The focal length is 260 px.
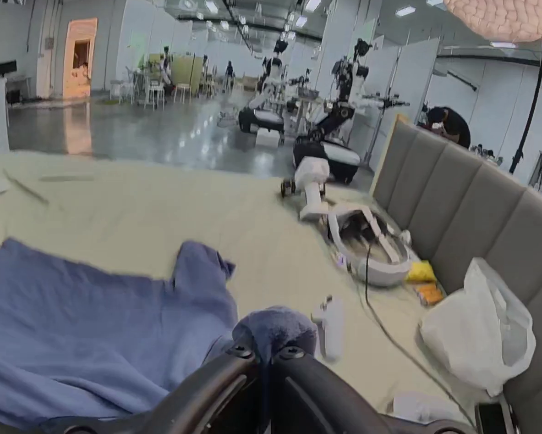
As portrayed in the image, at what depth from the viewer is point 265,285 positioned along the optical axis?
1.691 feet

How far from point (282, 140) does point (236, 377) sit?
12.226 ft

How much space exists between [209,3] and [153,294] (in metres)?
7.83

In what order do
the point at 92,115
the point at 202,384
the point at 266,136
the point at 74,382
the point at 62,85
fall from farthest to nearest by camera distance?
the point at 62,85, the point at 92,115, the point at 266,136, the point at 74,382, the point at 202,384

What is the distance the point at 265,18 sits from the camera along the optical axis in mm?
5816

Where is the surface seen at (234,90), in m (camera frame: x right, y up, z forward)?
(-0.912, 3.211, 6.067)

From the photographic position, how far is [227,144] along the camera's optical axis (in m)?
3.12

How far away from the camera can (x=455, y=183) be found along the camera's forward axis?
0.60 meters

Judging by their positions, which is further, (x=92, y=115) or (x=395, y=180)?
(x=92, y=115)

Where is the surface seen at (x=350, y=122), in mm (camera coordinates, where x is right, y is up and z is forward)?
(1284, 1520, 3903)

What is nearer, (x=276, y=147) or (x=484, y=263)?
(x=484, y=263)

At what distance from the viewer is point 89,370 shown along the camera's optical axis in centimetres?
27.1

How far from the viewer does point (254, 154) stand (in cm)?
294.7

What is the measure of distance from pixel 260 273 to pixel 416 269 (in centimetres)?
41.2

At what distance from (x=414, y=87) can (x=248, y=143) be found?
7.007 ft

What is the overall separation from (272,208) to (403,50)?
10.017ft

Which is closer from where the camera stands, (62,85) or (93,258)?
(93,258)

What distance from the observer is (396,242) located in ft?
2.13

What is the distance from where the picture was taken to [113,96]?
5.00 meters

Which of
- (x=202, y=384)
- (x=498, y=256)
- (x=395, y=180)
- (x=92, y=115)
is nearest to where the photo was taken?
(x=202, y=384)

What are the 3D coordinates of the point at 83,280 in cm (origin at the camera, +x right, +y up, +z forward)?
(-35.6, -11.8, 40.1)

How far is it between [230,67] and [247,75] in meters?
0.56

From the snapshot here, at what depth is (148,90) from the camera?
15.494 ft
